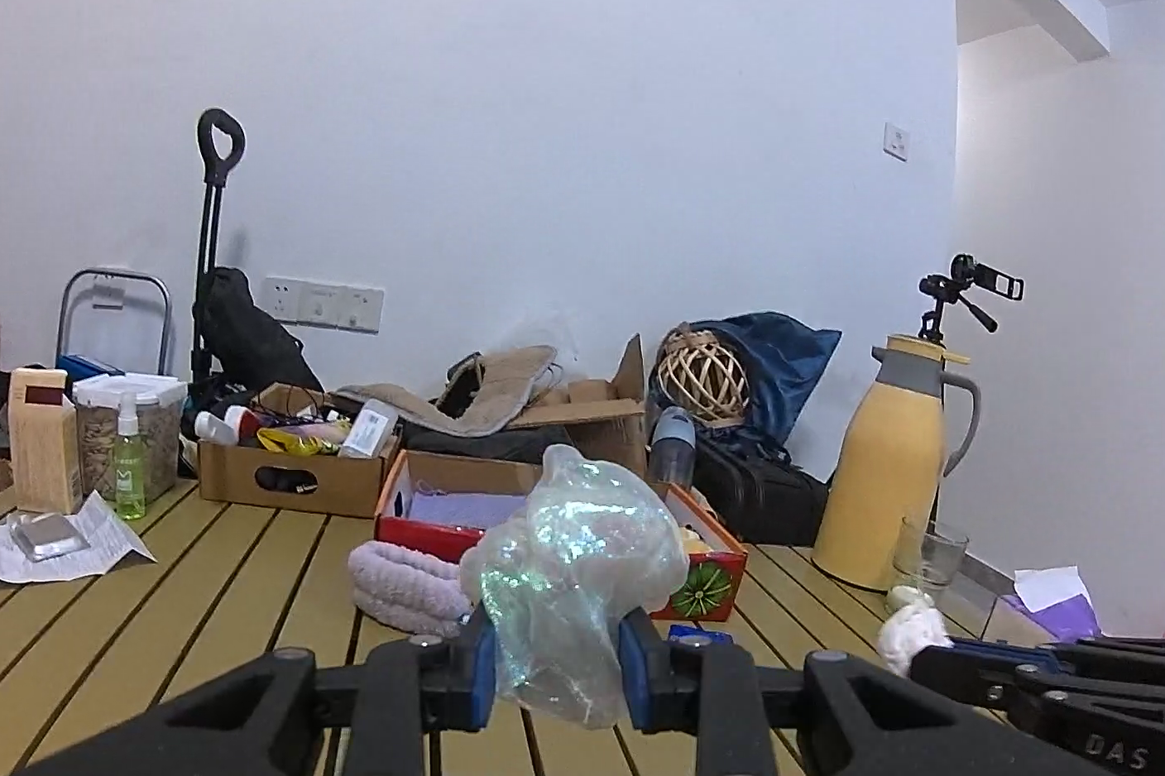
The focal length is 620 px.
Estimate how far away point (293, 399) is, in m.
0.875
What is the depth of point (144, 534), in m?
0.500
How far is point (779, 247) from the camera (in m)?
1.295
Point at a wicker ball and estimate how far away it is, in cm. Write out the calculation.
Pixel: (700, 375)
Endpoints: (663, 339), (743, 415)
Span in pixels = sqrt((743 - 663)^2 + (415 - 339)^2) = 110 px
True span ≈ 22.4 cm
Distance from the camera = focal length * true span / span in pixels = 620 * 22.4 / 110 = 126.3 cm
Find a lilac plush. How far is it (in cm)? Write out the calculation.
Pixel: (401, 588)
Endpoints: (396, 628), (419, 551)
Span in pixels = sqrt((419 - 396)^2 + (628 - 551)^2) = 80 px
True span ≈ 6.1 cm
Distance from the camera = focal length * true span / span in pixels = 620 * 6.1 / 80 = 47.3 cm
